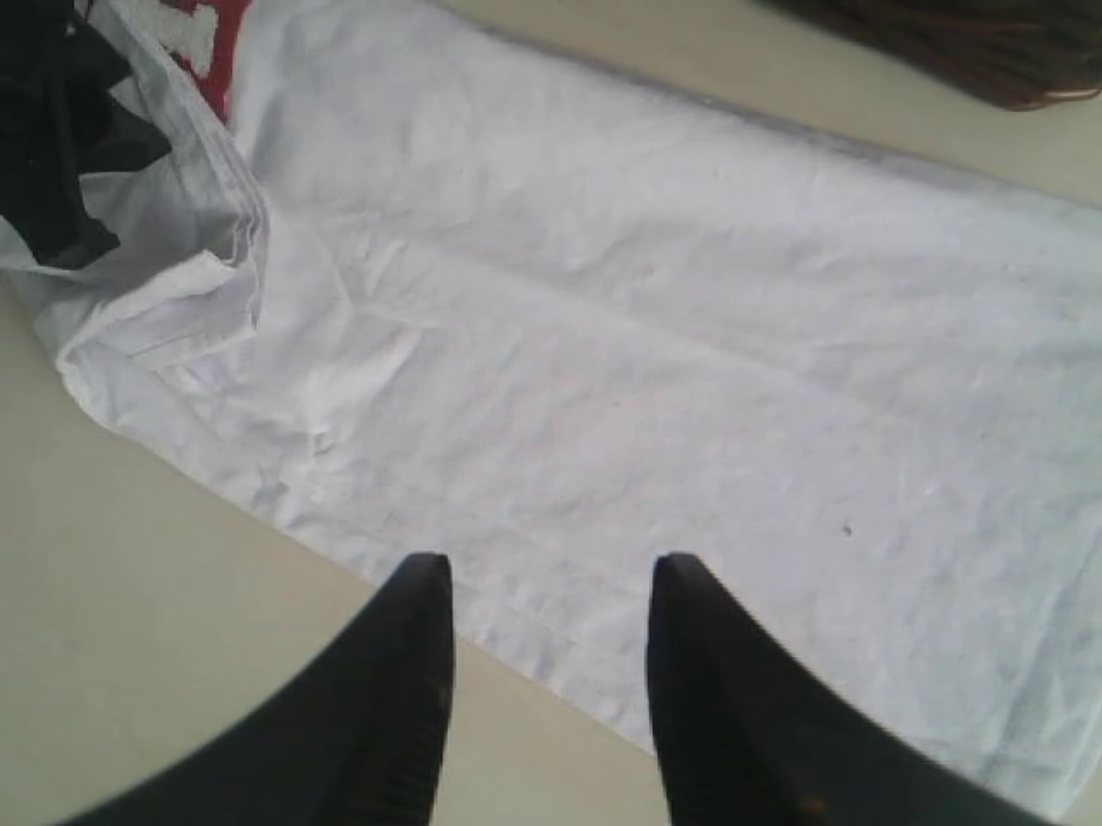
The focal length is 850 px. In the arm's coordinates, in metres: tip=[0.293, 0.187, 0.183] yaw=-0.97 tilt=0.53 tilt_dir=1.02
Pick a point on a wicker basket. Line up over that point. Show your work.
Wicker basket: at (1023, 55)
Where the gripper would land: (668, 533)
Offset right in the image ≈ 0.126 m
Offset up in the image ≈ 0.171 m
Image right, in the arm's axes = (cos(yaw), sin(yaw)) = (cos(-0.97), sin(-0.97)) = (0.565, -0.825)
Image up, in the arm's axes = (-sin(yaw), cos(yaw)) = (0.825, 0.565)
Move = offset right × image right + offset up × image up = 0.126 × (0.565, -0.825) + 0.171 × (0.825, 0.565) = (0.212, -0.007) m
Goal = tip + move = (0.293, 0.187) + (0.212, -0.007) = (0.505, 0.180) m
Distance to move = √(0.212² + (-0.007)²) = 0.212 m
Lined up already (within 0.02 m)? 0.212 ≥ 0.02, so no
